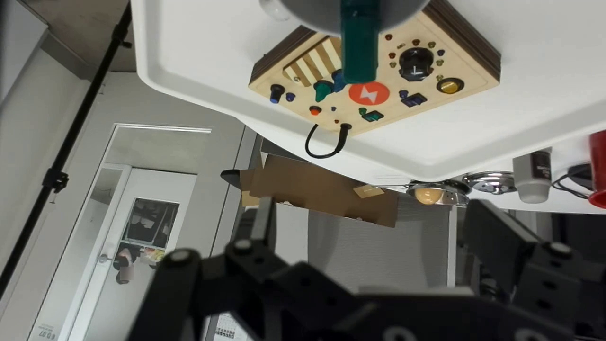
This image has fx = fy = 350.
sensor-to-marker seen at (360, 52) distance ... 19.4 cm.
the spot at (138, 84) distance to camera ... 184.5 cm.
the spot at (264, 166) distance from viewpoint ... 100.2 cm.
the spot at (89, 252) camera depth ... 327.4 cm.
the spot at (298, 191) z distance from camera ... 99.1 cm.
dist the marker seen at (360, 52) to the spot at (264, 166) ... 82.3 cm.
